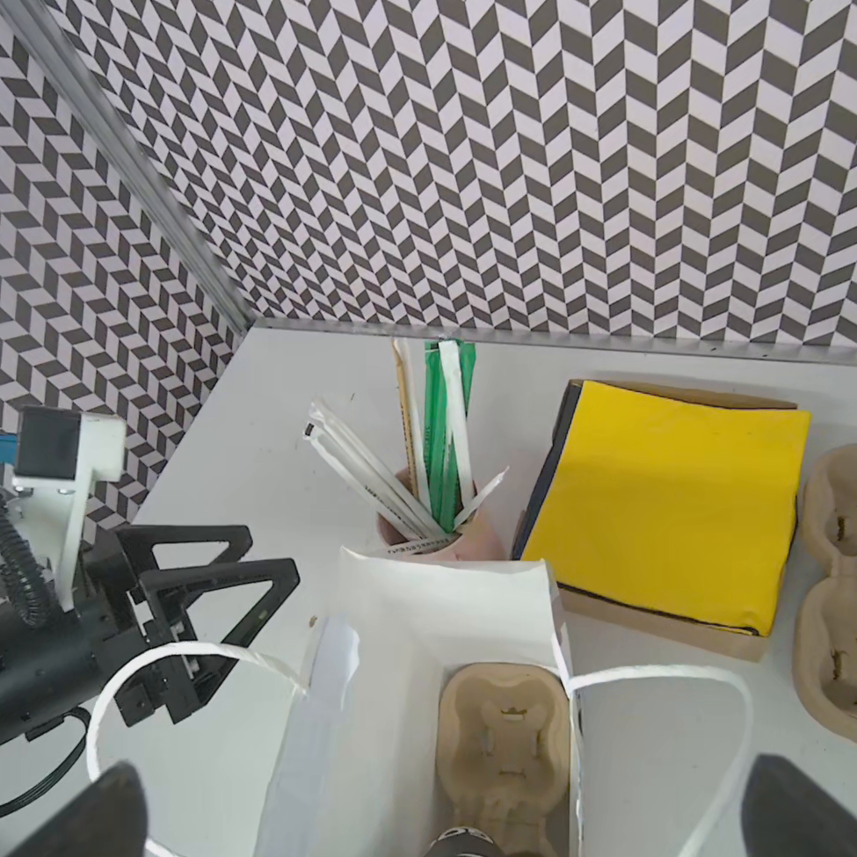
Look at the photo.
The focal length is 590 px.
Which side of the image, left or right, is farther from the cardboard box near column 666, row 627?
Left.
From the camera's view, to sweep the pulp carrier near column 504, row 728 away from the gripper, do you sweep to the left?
No.
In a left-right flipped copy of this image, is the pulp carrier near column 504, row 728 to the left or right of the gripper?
Left.
